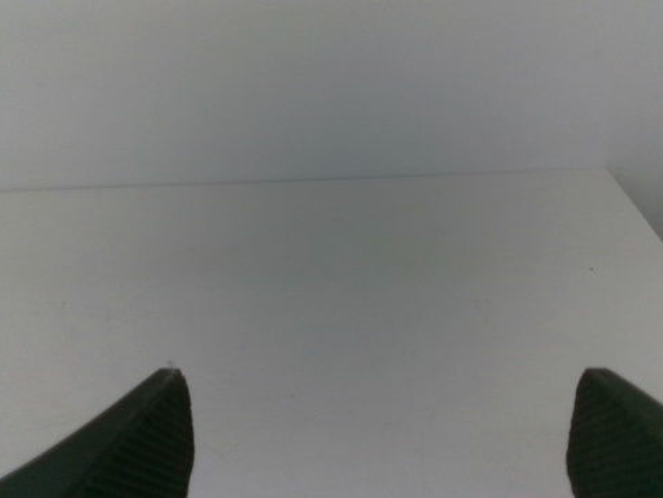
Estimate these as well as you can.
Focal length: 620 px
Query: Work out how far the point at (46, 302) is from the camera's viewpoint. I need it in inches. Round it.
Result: 19
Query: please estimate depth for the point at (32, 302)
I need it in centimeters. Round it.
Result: 47
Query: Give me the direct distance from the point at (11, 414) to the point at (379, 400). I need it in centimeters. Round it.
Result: 21
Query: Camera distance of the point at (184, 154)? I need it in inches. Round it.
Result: 25
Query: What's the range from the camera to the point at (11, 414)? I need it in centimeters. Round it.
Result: 37
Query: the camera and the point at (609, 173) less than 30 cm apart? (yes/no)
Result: No.
